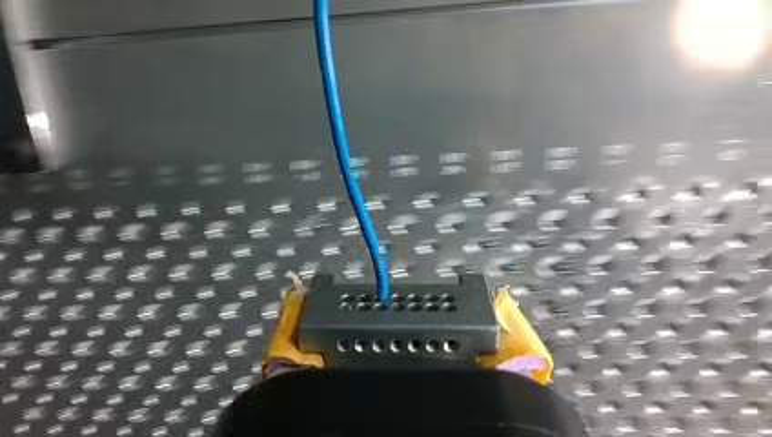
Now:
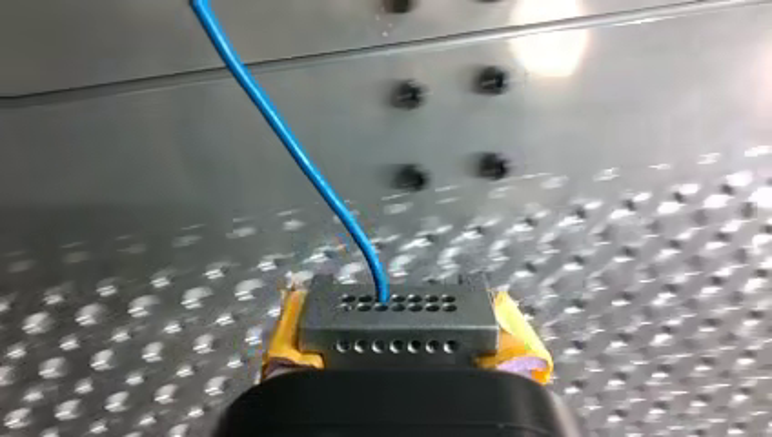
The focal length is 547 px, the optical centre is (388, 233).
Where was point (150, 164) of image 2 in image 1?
out of view
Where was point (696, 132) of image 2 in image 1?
out of view
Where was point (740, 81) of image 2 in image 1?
out of view
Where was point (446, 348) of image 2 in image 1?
moved
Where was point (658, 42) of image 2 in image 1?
out of view
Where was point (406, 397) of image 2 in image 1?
on the gripper
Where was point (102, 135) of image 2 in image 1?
out of view
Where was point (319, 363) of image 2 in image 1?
moved
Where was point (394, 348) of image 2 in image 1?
moved
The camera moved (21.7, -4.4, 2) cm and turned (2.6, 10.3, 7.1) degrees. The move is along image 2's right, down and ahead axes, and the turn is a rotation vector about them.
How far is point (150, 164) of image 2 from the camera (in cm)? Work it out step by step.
In image 1: out of view, so can't triangulate
Depth by eye: about 19.3 cm
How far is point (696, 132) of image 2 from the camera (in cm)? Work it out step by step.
In image 1: out of view, so can't triangulate
Depth by eye: about 20.8 cm
